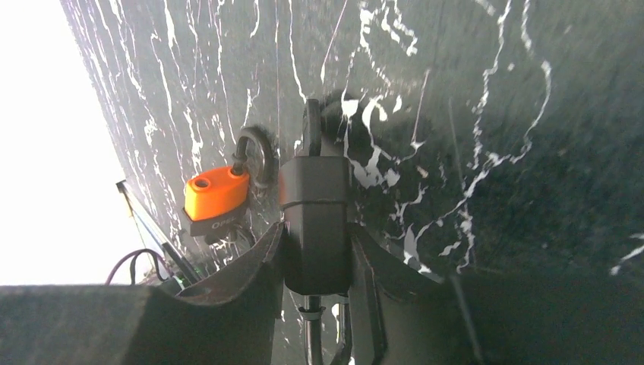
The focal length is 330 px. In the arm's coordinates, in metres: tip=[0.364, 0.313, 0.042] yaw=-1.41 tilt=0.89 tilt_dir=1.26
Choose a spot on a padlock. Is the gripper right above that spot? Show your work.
Padlock: at (315, 206)
Going straight down, the gripper lands at: (345, 203)
Offset right in the picture ≈ 0.015 m (measured in the arm's xy plane; from this camera angle, the point appears left of the landing spot)
Offset up in the picture ≈ 0.020 m
Picture right, in the arm's axes = (cos(yaw), sin(yaw)) = (cos(-1.41), sin(-1.41)) = (0.160, -0.987)
Picture up, in the arm's axes = (-sin(yaw), cos(yaw)) = (0.987, 0.160)
Move = offset right × picture right + offset up × picture up = 0.015 × (0.160, -0.987) + 0.020 × (0.987, 0.160) = (0.022, -0.012) m
New position = tip + move = (0.364, 0.313) + (0.022, -0.012) = (0.386, 0.301) m
Distance to move = √(0.022² + (-0.012)²) = 0.025 m
Lined up (within 0.02 m)? 0.025 ≥ 0.02, so no
